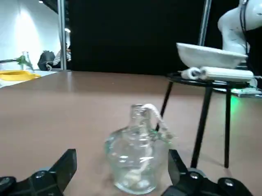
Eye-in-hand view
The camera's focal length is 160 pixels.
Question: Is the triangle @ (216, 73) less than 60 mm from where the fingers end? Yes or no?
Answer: No.

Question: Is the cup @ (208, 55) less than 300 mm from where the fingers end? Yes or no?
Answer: Yes.

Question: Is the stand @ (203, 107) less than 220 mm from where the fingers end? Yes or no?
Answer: Yes.

